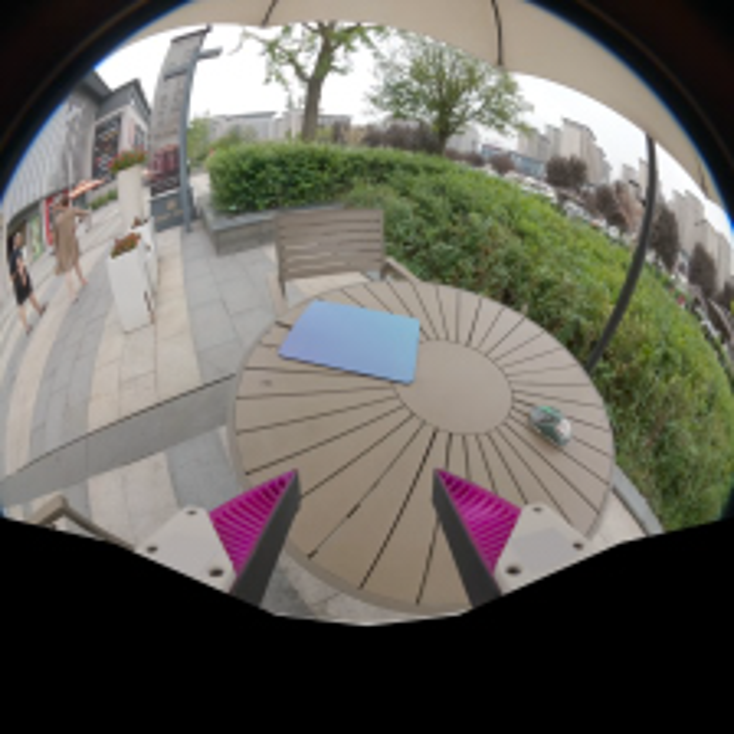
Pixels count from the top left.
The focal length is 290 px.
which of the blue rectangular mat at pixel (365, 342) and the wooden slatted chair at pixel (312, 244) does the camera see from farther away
wooden slatted chair
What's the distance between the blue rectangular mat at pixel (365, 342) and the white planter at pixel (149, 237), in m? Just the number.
2.752
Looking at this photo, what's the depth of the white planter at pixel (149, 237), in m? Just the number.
1.915
